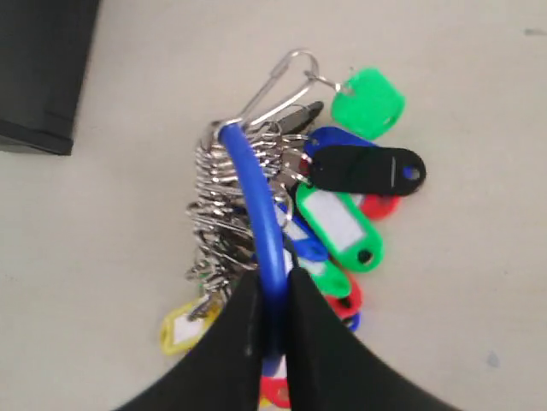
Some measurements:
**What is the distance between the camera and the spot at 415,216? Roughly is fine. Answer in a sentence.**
The camera is separated from the spot at 415,216 by 0.17 metres.

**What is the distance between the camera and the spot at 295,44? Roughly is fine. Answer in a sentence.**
The camera is separated from the spot at 295,44 by 0.22 metres.

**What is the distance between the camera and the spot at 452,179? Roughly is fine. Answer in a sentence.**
The camera is separated from the spot at 452,179 by 0.17 metres.

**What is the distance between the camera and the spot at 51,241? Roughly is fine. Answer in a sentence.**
The camera is separated from the spot at 51,241 by 0.31 metres.

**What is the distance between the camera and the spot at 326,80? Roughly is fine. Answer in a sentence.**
The camera is separated from the spot at 326,80 by 0.21 metres.

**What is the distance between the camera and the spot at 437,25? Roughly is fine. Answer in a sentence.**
The camera is separated from the spot at 437,25 by 0.18 metres.

